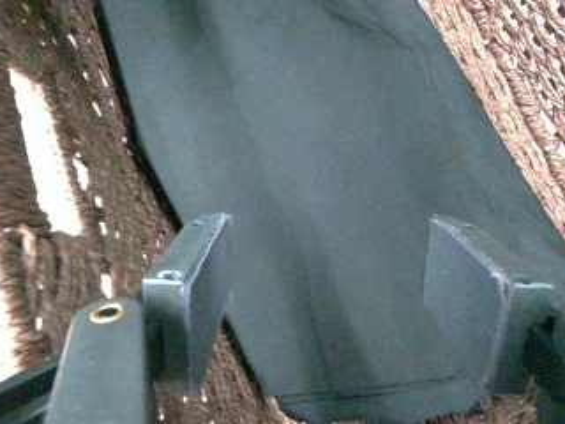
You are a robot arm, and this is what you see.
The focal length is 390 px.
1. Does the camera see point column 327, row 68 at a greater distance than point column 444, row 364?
yep
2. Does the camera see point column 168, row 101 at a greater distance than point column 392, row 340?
yep
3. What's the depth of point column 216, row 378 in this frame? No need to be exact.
about 0.21 m
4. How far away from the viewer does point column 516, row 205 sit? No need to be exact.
about 0.19 m
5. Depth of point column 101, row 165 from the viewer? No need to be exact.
about 0.19 m
